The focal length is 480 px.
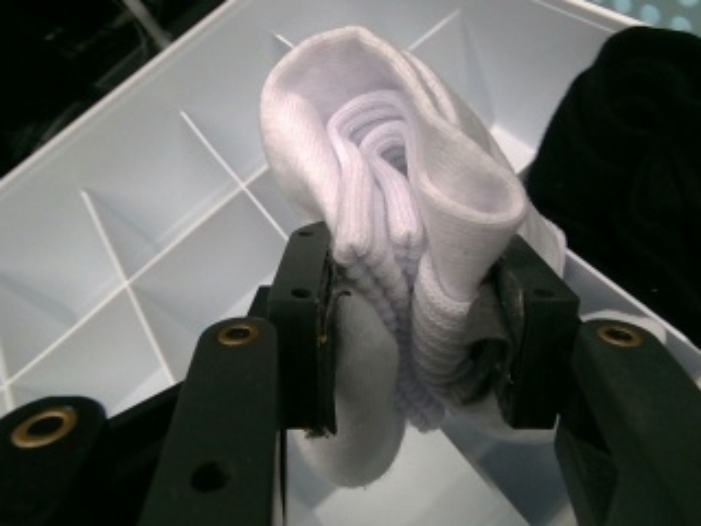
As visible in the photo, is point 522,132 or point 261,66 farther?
point 261,66

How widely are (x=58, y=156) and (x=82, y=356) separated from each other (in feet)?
0.306

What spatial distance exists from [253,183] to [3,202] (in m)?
0.122

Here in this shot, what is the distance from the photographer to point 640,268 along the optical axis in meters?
0.132

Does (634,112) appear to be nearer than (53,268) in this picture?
Yes

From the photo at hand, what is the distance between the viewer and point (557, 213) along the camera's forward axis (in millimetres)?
149

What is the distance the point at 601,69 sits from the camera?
129 mm

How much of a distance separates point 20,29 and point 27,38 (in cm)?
2.4

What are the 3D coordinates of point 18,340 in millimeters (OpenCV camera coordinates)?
(-149, 35, 218)

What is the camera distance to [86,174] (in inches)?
9.25

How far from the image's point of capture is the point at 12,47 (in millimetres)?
1359

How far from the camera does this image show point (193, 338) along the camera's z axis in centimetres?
21.5

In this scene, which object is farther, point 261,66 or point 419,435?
point 261,66

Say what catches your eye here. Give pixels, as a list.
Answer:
- rolled white sock [404,220]

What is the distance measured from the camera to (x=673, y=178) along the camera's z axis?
0.409 feet

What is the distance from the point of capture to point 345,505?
0.594ft

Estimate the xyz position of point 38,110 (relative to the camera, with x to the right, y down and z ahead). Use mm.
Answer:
(-926, -453, 1442)

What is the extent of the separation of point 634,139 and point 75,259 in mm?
261
